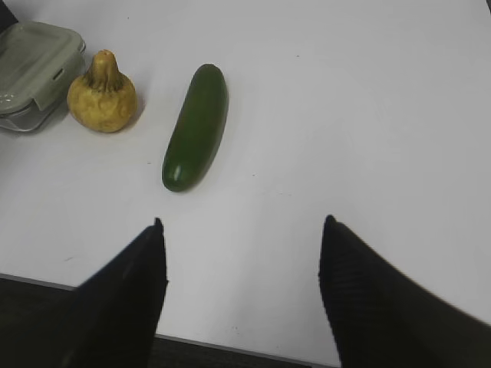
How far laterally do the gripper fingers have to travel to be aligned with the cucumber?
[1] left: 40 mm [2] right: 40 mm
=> 1
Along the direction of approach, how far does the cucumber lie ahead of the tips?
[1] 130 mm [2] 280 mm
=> 2
